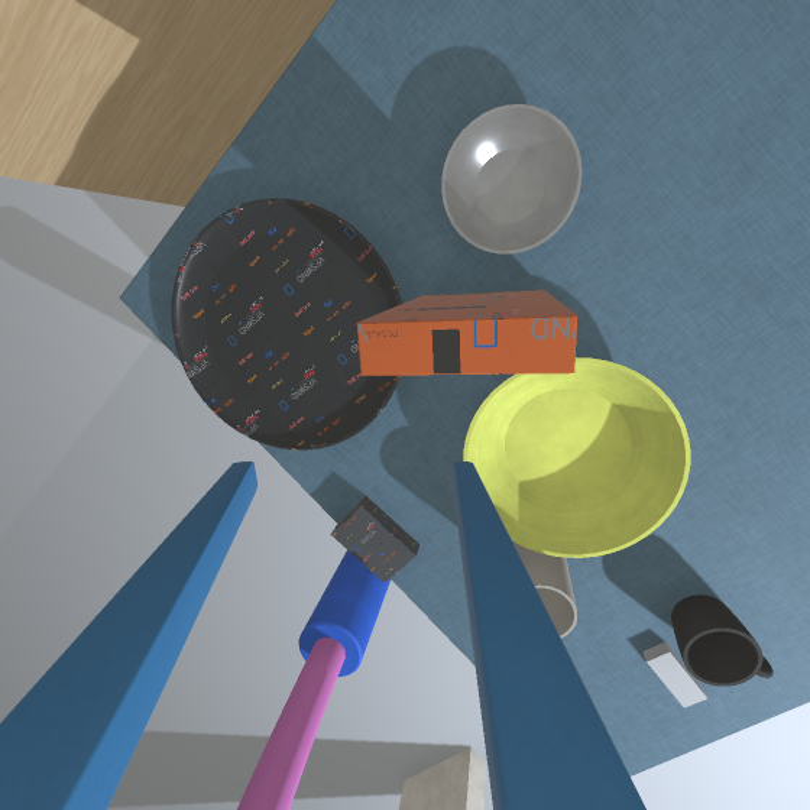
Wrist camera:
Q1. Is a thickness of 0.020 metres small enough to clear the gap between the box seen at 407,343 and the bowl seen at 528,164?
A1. yes

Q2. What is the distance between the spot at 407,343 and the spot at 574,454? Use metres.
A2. 0.311

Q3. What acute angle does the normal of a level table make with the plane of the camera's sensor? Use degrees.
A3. 70

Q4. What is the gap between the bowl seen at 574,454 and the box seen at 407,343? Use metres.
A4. 0.030

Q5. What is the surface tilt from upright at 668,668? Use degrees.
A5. 90

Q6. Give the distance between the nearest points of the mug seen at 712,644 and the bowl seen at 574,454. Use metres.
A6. 0.116

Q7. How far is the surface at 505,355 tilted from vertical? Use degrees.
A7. 90

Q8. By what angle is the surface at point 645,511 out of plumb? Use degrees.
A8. 35

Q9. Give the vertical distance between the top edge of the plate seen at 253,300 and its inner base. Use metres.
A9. 0.016

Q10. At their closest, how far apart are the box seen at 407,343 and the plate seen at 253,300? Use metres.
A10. 0.016

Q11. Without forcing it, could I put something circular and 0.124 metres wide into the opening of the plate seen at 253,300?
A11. yes

